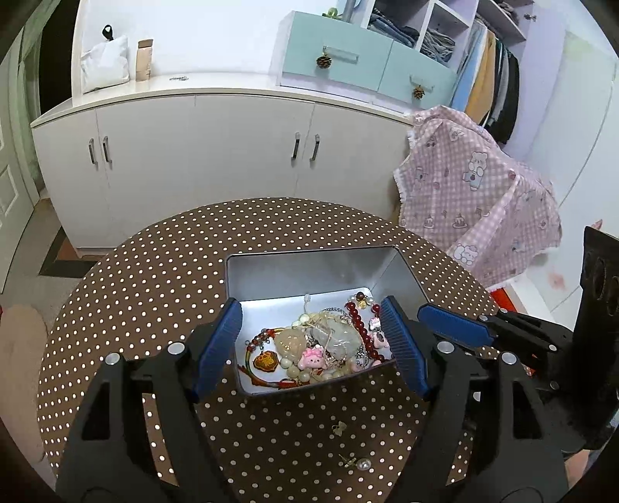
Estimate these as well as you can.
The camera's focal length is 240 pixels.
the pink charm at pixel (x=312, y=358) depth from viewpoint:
161 millimetres
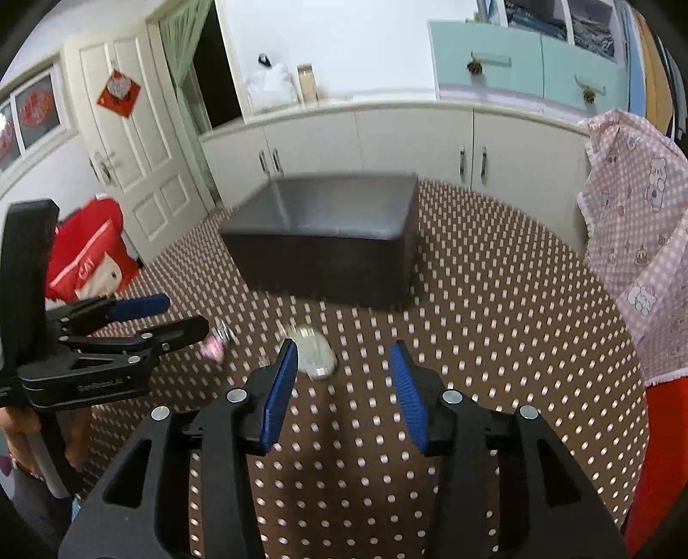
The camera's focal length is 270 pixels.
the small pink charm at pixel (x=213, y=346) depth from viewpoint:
183 millimetres
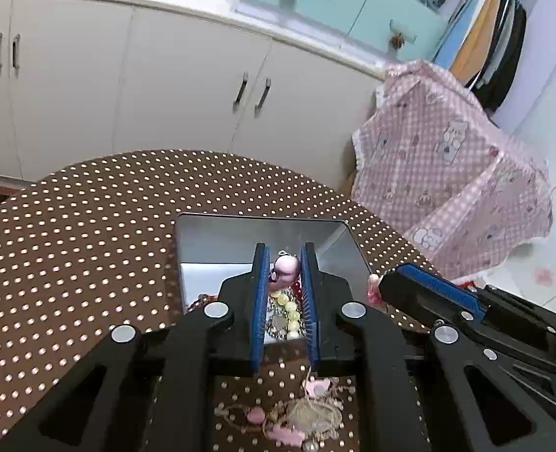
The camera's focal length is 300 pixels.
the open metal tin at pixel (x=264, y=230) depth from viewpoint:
227 millimetres
